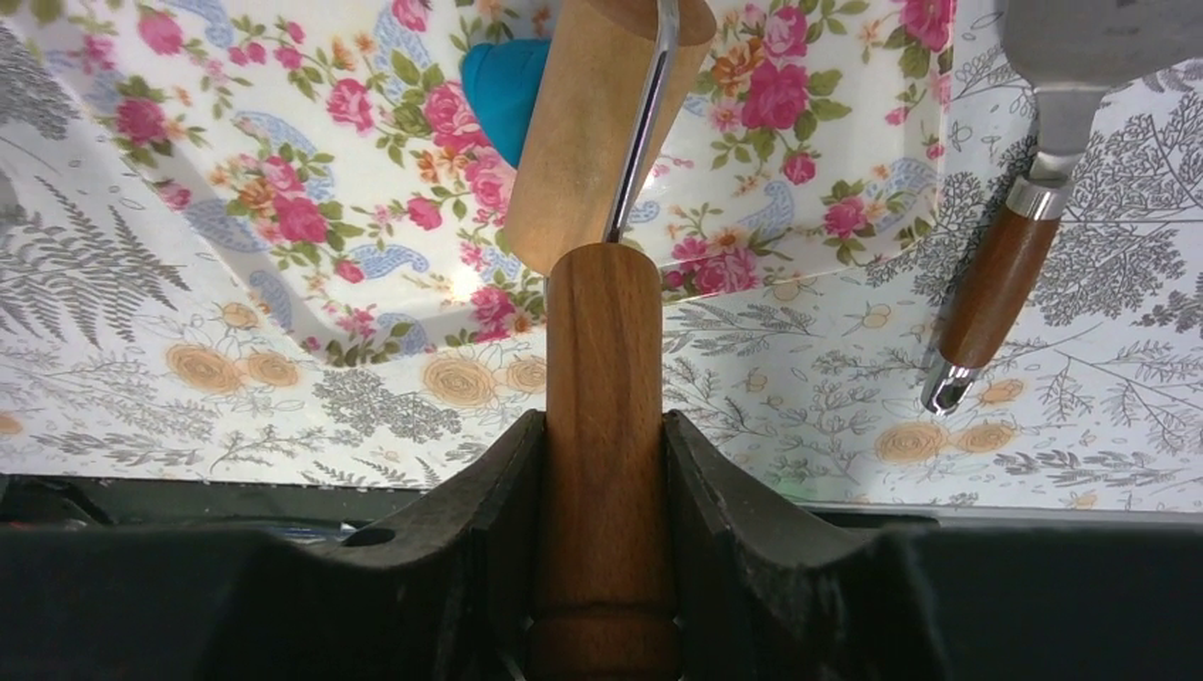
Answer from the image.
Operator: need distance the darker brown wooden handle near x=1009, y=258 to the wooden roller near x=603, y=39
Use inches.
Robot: 7.4 inches
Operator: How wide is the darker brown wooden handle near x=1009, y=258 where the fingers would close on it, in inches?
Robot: 1.0 inches
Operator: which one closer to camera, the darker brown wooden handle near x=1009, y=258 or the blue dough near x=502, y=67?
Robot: The blue dough
